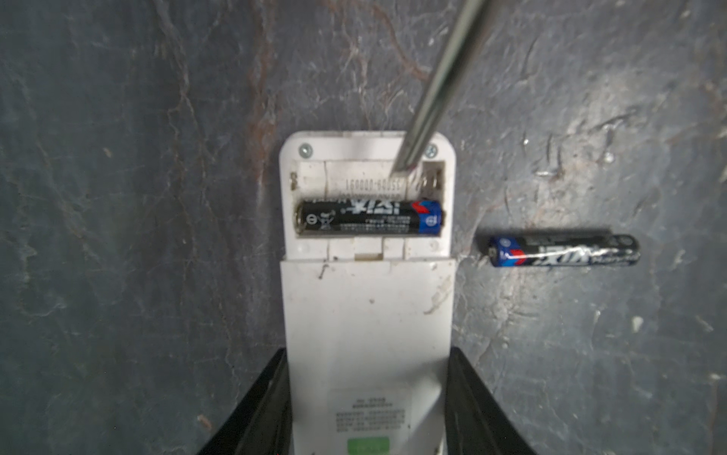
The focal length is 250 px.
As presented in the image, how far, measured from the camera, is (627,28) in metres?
0.076

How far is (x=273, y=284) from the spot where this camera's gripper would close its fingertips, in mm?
47

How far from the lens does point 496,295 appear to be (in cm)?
9.5

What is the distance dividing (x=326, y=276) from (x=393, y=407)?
0.165 feet

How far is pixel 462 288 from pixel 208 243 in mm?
103

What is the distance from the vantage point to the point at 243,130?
0.094 m

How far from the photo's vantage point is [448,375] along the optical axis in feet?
0.281

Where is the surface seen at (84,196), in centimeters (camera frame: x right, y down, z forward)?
(-11.9, -0.9, 10.6)

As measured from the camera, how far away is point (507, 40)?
0.079 metres

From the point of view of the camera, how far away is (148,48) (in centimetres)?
9.2

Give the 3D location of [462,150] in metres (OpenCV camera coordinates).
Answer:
(0.032, -0.022, 0.087)

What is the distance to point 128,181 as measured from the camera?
0.103 m

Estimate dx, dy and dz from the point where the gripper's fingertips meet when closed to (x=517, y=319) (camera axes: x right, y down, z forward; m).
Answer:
(0.057, -0.016, 0.002)

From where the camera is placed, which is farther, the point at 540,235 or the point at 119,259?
the point at 119,259

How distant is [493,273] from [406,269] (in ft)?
0.125

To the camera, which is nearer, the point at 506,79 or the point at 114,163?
the point at 506,79

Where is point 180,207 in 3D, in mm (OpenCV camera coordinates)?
(-76, -5, 103)

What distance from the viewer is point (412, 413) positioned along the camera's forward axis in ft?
0.291

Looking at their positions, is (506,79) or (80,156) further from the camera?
(80,156)

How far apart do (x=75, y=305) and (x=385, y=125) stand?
0.524 feet

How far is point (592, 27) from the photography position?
0.077 m

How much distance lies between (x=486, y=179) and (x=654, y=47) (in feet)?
0.192

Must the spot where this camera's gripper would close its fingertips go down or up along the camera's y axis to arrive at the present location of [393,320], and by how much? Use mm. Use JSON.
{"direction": "up", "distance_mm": 21}

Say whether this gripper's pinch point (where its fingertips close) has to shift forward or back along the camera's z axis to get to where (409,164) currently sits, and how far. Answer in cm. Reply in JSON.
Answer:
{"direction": "back", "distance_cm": 1.8}
